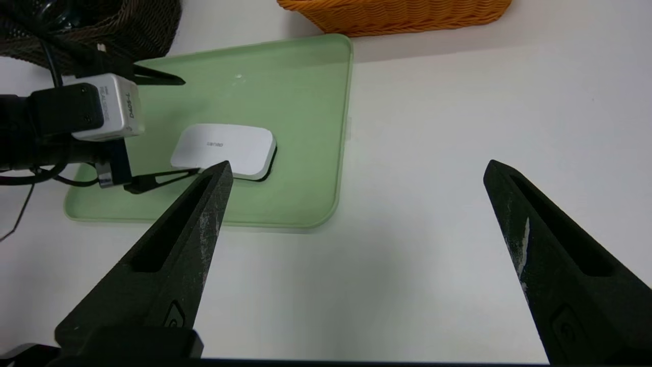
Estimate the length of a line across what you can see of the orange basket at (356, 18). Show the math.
Actual span ~ 22.5 cm
Edge pixels: (307, 18), (498, 18)
Span in the image = 498 - 307 = 191 px
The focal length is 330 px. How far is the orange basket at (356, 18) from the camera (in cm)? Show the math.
Distance = focal length * actual span / span in the image = 330 * 22.5 / 191 = 38.9 cm
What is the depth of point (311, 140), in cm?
38.8
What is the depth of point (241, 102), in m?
0.443
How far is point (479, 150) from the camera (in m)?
0.332
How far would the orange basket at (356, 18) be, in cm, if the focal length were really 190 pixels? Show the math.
Distance = focal length * actual span / span in the image = 190 * 22.5 / 191 = 22.4 cm
